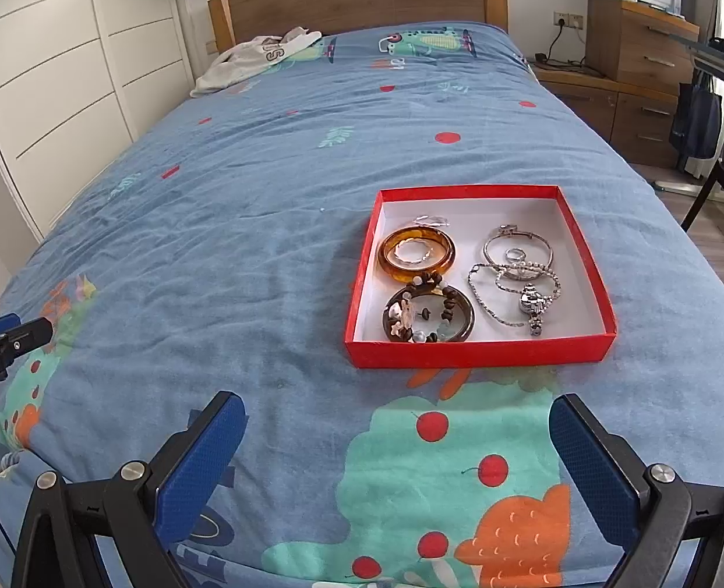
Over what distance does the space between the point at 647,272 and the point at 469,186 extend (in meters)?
0.216

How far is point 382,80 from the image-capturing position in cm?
88.3

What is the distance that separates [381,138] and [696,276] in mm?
524

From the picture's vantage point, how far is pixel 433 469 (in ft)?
0.692

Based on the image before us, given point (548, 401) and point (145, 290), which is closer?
point (548, 401)

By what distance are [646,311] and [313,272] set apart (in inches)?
12.76

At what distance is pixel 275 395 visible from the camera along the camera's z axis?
0.277 m

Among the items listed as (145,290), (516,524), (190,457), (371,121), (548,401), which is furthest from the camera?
(371,121)

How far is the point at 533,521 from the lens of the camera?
17.1 centimetres

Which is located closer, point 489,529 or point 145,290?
point 489,529

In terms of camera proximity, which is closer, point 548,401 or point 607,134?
point 548,401

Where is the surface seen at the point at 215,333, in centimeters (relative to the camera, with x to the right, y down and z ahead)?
(-14.4, 3.9, 33.0)

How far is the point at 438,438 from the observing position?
0.729 ft

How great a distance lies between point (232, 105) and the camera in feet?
3.238

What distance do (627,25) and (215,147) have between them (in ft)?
5.545

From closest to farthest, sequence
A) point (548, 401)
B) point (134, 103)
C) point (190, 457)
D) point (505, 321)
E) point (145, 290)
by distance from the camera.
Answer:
point (190, 457) < point (548, 401) < point (505, 321) < point (145, 290) < point (134, 103)

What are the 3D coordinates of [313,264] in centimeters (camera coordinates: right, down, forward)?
(-5.0, -3.0, 36.4)

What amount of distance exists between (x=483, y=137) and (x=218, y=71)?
141.7 cm

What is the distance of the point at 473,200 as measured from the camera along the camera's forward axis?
37.6cm

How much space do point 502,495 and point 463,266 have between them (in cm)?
21.3

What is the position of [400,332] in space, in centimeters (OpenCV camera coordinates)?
(3.0, 3.0, 28.0)

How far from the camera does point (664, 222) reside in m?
0.337

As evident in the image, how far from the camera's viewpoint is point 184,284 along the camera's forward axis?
39.0cm
